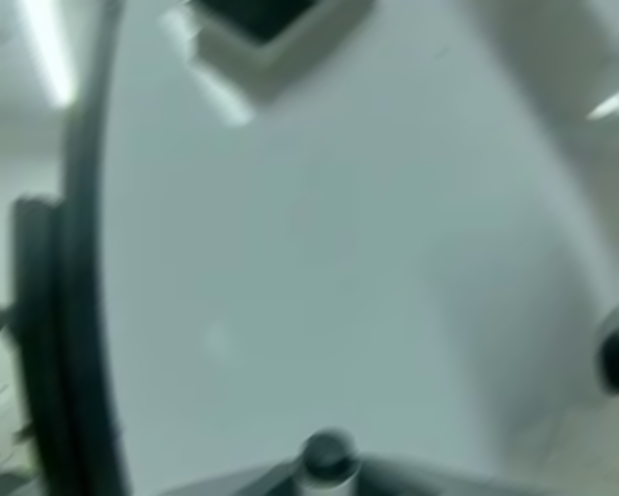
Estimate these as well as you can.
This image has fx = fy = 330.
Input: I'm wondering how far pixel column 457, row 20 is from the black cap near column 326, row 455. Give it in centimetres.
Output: Roughly 27.7 centimeters.
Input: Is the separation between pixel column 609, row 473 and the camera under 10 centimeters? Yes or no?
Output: No
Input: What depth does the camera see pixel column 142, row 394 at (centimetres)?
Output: I'd estimate 13.5 centimeters.
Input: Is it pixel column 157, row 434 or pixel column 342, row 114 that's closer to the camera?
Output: Should be pixel column 157, row 434.
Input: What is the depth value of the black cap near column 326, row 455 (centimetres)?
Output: About 8.7 centimeters from the camera.
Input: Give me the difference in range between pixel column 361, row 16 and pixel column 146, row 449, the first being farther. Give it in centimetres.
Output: It's 5.6 centimeters deeper.
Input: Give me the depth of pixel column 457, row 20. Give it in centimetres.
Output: Close to 20.4 centimeters.
